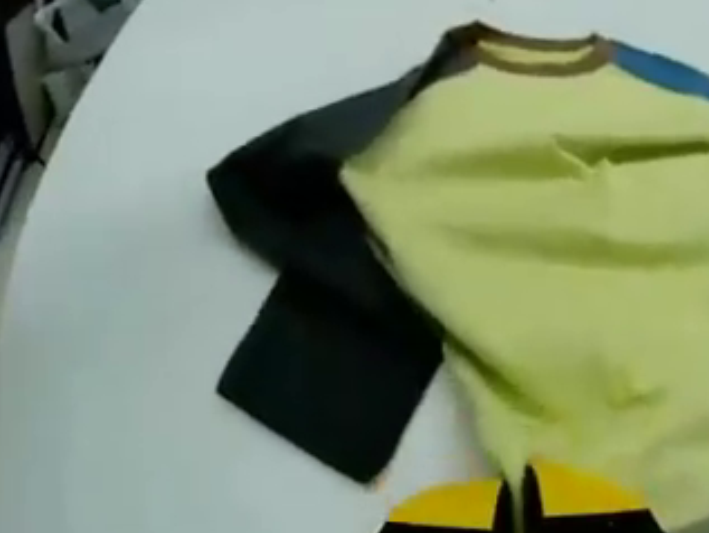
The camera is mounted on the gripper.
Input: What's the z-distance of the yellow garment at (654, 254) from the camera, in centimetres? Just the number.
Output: 20.1
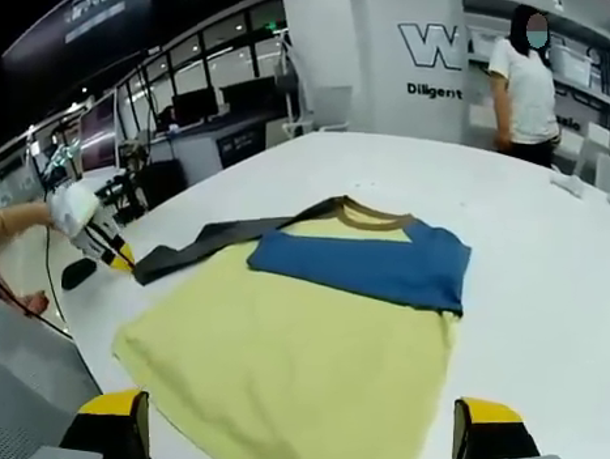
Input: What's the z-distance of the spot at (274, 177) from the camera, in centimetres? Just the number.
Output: 72.6
